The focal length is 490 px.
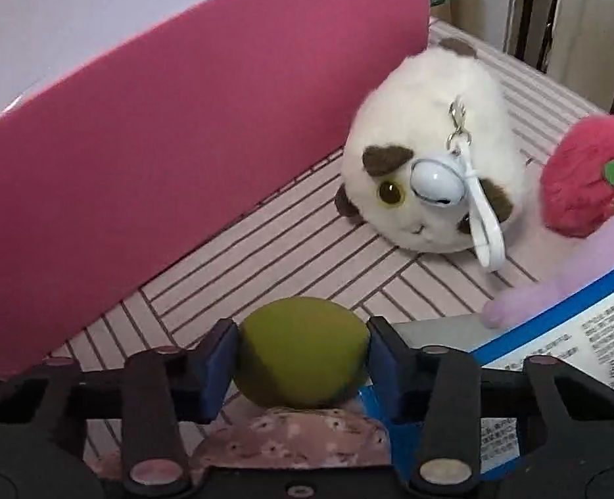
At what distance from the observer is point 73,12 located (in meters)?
0.276

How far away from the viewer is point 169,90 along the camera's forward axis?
155mm

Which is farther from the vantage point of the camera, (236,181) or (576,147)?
(236,181)

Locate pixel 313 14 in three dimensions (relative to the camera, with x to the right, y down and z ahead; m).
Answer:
(0.003, -0.091, 0.174)

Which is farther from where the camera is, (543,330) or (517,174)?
(517,174)

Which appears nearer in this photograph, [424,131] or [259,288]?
[424,131]

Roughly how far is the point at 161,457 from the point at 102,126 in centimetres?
11.6

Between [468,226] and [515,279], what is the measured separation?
0.044 metres

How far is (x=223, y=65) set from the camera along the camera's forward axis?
0.163 m

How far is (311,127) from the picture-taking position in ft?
0.719

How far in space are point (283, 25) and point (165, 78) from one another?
5.0cm

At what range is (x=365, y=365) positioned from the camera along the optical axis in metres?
0.154

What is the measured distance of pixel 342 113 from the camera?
22.8 cm

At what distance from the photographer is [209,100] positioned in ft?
0.556

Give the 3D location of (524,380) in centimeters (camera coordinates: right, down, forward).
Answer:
(4.4, 2.7, 9.1)

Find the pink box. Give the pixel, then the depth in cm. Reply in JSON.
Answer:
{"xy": [148, 133], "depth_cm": 16.1}

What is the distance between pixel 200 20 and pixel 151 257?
102 mm

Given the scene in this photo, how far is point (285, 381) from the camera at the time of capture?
0.151m

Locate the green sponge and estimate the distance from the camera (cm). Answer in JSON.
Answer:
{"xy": [302, 360], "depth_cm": 14.9}
